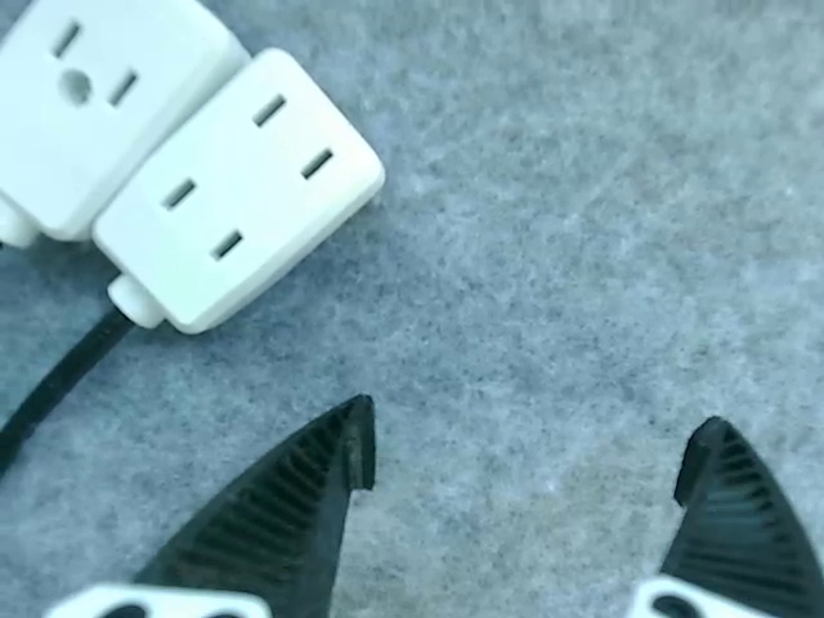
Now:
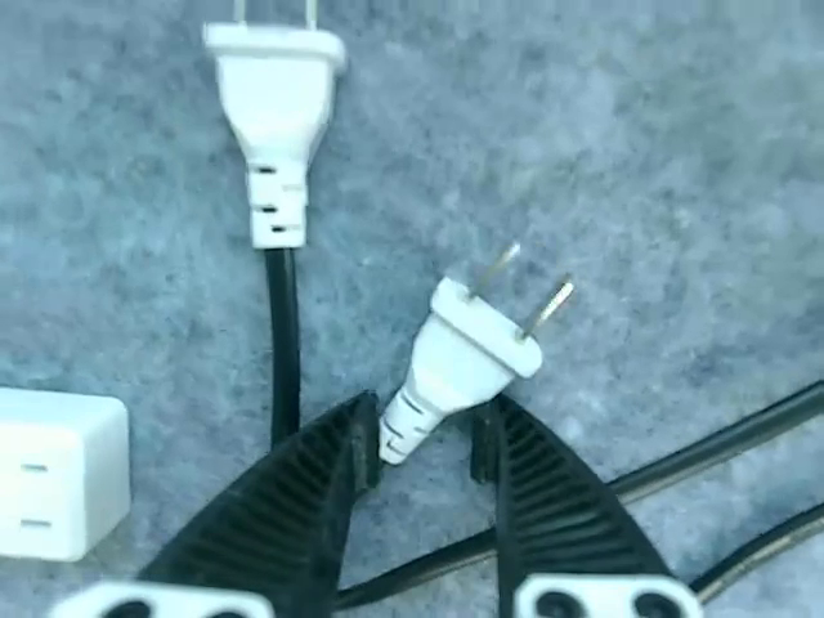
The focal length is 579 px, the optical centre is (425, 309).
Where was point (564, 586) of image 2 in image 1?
on the gripper
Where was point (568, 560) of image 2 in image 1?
on the gripper
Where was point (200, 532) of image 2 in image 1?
on the gripper
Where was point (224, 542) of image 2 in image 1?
on the gripper
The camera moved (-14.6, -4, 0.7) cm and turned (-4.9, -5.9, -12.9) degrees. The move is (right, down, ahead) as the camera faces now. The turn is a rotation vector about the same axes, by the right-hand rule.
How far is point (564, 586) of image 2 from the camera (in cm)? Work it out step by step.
Same point in image 1: it moves with the camera, so can't triangulate
Depth by eye ≈ 7.7 cm
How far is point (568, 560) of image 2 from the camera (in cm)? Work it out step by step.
Same point in image 1: it moves with the camera, so can't triangulate
Depth by eye ≈ 8.4 cm
